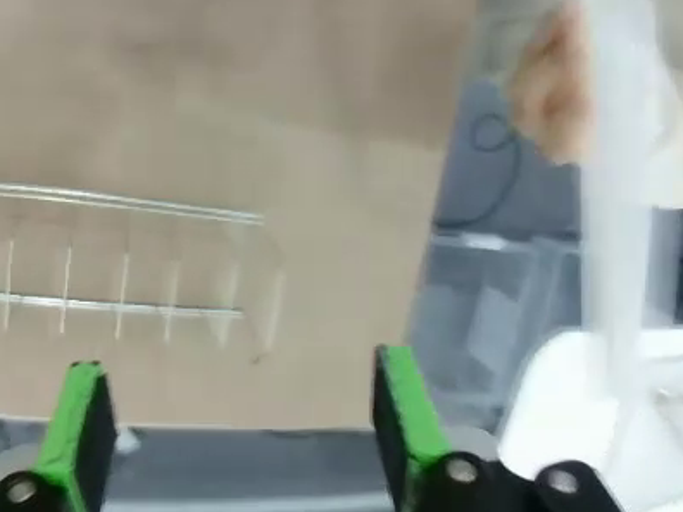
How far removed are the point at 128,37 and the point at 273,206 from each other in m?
0.180

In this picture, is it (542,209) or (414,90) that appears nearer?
(414,90)

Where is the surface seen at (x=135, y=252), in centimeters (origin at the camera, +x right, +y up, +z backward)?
(-16.6, 0.3, -48.6)

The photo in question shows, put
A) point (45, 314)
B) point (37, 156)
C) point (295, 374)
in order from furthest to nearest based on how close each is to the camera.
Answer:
point (295, 374)
point (45, 314)
point (37, 156)

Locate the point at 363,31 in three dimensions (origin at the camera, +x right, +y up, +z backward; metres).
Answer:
(0.021, 0.183, -0.492)

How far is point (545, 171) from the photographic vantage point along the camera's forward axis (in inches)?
67.39

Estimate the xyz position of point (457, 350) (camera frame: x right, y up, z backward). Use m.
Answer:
(0.331, -0.266, -1.737)

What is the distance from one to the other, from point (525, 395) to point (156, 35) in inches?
21.68

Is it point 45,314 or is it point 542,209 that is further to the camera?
point 542,209

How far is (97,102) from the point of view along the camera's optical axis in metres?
0.440

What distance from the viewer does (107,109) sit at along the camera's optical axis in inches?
17.50

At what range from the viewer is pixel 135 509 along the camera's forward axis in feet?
5.423

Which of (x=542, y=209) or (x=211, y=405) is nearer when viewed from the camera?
(x=211, y=405)

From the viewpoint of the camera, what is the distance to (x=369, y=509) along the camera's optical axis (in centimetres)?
190.0

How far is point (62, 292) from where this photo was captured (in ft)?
1.559

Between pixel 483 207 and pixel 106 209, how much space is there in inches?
52.47

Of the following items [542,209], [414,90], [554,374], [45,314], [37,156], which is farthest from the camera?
[542,209]

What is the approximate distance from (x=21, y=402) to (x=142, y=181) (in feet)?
0.747

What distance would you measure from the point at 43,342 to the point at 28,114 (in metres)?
0.191

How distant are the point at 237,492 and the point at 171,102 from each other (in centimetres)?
154.3

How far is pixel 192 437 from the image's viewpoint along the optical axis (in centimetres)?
166.0

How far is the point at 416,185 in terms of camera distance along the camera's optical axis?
55.1 centimetres

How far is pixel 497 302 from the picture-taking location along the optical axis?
67.55 inches
